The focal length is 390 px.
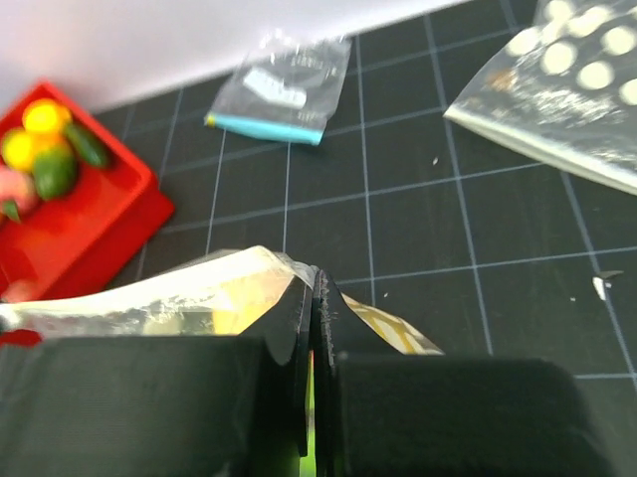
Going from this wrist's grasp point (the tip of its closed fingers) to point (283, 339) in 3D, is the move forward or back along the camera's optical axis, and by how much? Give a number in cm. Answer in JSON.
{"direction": "back", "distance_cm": 6.5}

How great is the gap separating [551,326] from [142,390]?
38.9 centimetres

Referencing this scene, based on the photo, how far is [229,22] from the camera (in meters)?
0.614

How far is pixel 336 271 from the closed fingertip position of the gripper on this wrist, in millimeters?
286

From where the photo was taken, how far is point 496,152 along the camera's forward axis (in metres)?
0.437

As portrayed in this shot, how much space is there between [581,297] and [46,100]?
872 mm

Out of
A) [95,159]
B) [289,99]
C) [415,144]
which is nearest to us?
[415,144]

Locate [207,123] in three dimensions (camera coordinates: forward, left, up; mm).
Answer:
(618, 179, 182)

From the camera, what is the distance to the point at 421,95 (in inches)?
19.96

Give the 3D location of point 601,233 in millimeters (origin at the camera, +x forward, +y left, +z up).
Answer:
(365, -267, 5)

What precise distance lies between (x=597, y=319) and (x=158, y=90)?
735 mm

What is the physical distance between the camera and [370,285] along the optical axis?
1.362ft

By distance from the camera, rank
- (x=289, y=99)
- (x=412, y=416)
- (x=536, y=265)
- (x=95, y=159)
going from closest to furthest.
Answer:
1. (x=412, y=416)
2. (x=536, y=265)
3. (x=289, y=99)
4. (x=95, y=159)

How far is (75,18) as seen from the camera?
609 millimetres

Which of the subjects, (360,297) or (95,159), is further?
(95,159)

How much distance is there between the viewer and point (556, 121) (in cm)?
39.6

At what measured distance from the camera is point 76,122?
0.688 meters

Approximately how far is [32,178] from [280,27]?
47.5 centimetres

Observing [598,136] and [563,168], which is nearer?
[598,136]

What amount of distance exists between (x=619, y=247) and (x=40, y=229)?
78.0 centimetres

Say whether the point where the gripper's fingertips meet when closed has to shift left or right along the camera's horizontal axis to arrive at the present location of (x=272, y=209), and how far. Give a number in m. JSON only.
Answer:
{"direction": "left", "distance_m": 0.059}

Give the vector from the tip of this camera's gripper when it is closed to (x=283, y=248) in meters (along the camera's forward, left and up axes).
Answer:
(0.321, 0.041, 0.005)

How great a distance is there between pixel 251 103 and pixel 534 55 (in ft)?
1.210

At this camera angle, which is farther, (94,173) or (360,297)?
(94,173)

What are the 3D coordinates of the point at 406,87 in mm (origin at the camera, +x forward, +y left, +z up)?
(521, -116, 202)

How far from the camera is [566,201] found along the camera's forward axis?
38.9cm

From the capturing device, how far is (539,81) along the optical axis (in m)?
0.407
